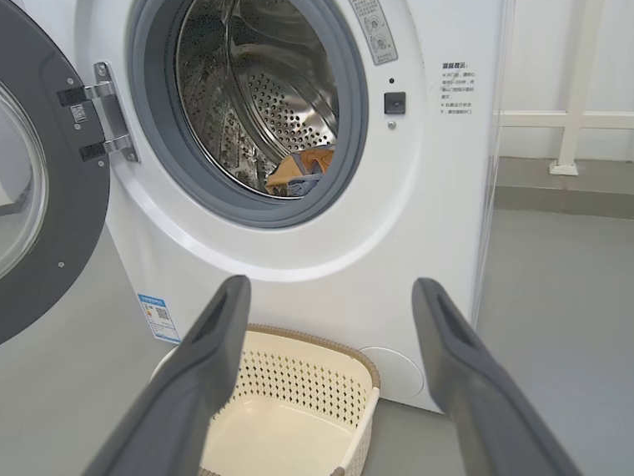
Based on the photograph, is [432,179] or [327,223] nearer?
[432,179]

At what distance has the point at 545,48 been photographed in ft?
3.119

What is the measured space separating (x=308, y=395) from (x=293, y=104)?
0.507 meters

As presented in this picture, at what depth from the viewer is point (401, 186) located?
443 millimetres

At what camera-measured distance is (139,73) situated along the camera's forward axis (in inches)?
19.95

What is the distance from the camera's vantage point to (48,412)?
68.4cm

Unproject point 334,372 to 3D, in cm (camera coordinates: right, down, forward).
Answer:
(2.5, 18.7, 57.5)

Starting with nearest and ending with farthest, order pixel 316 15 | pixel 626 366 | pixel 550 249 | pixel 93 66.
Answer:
1. pixel 316 15
2. pixel 93 66
3. pixel 626 366
4. pixel 550 249

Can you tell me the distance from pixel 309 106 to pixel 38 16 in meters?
0.431

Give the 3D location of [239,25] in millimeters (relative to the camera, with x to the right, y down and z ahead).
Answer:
(-139, -382, 718)

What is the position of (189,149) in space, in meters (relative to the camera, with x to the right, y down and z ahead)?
(-0.184, -0.127, 0.586)

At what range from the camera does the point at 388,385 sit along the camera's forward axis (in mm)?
579

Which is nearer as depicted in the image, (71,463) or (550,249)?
(71,463)

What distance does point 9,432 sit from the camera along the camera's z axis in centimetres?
65.5

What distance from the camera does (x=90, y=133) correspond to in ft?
1.721

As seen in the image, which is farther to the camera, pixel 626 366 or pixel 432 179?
pixel 626 366

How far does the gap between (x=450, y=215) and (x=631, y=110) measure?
893 millimetres

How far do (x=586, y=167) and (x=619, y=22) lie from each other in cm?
35.3

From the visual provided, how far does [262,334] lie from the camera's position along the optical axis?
610 mm

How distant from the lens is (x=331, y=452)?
1.871 feet

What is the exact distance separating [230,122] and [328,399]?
491mm

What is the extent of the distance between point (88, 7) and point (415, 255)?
491 millimetres

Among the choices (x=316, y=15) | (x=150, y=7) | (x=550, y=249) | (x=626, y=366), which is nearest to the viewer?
(x=316, y=15)
